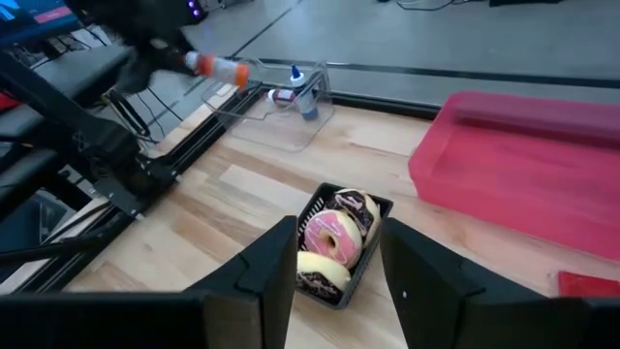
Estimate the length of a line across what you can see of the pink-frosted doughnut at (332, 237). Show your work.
Real size ≈ 7.8 cm
Edge pixels: (307, 223), (361, 247)
Size in pixels = √((361 - 307)² + (247 - 223)²) = 59 px
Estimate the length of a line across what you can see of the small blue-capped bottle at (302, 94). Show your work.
Real size ≈ 11.4 cm
Edge pixels: (293, 65), (311, 119)
Size in pixels = √((311 - 293)² + (119 - 65)²) = 57 px
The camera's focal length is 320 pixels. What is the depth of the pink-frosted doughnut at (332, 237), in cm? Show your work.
Depth = focal length · real size / size in pixels = 320 · 7.8 / 59 = 42.3 cm
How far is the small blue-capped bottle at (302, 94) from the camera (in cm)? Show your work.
Depth = focal length · real size / size in pixels = 320 · 11.4 / 57 = 64.0 cm
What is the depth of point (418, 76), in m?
2.225
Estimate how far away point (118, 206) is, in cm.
63.8
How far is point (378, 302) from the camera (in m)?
0.384
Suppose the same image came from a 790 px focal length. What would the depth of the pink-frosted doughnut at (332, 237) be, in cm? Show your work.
Depth = focal length · real size / size in pixels = 790 · 7.8 / 59 = 104.4 cm
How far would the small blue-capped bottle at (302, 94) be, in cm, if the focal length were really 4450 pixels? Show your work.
Depth = focal length · real size / size in pixels = 4450 · 11.4 / 57 = 890.0 cm
